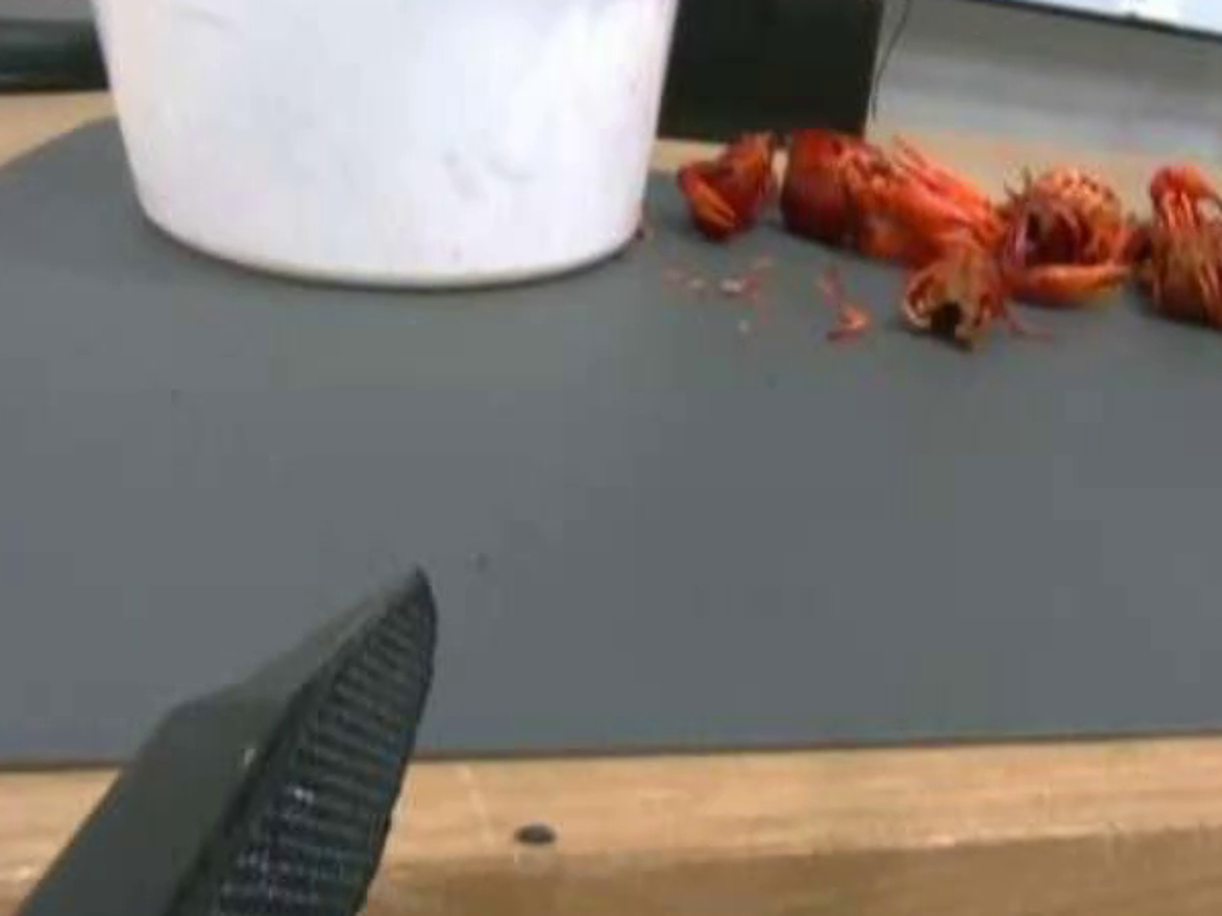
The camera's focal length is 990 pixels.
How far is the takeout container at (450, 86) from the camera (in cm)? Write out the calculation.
Actual size ≈ 18.3 cm
Edge pixels: (104, 54), (658, 106)
Size in the image = sqrt((658 - 104)^2 + (106 - 54)^2) = 556 px
Depth = focal length * actual size / size in the image = 990 * 18.3 / 556 = 32.6 cm
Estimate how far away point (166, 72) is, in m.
0.303
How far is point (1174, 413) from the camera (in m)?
0.334
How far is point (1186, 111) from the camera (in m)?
3.042
